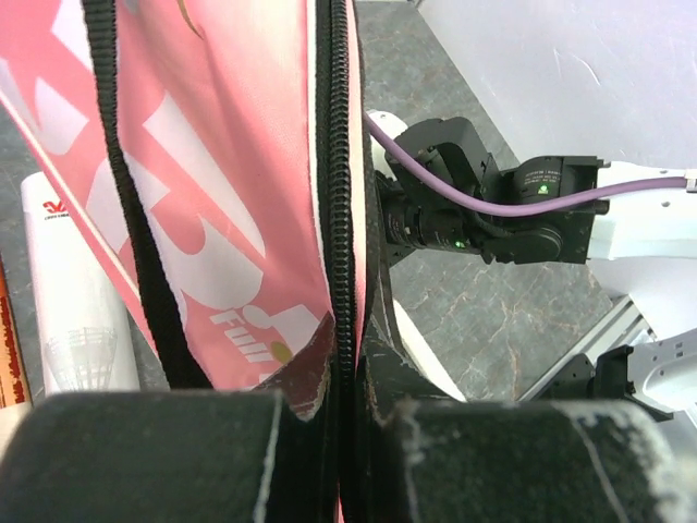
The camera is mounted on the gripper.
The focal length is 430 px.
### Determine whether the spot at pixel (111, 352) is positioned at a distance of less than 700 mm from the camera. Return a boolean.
True

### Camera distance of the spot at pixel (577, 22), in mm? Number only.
682

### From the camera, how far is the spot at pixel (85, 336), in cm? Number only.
35.5

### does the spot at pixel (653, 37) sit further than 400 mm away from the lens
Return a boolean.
True

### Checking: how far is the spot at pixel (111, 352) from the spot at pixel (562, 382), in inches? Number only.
22.3

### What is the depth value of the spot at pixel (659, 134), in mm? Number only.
653

